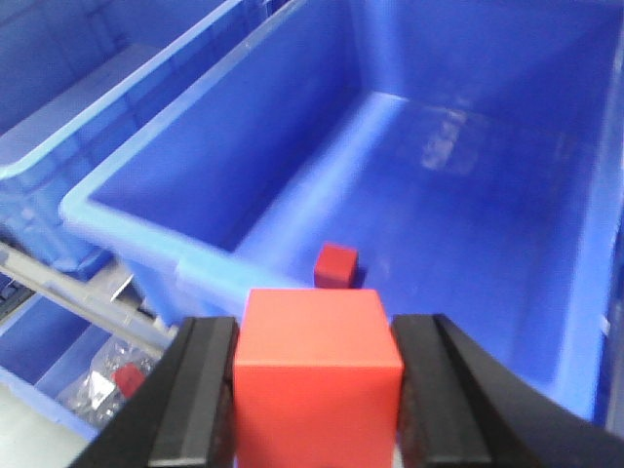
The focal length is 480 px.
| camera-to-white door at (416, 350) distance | white door not found |
| the red cube at (317, 374) z-depth | 3.5 inches |
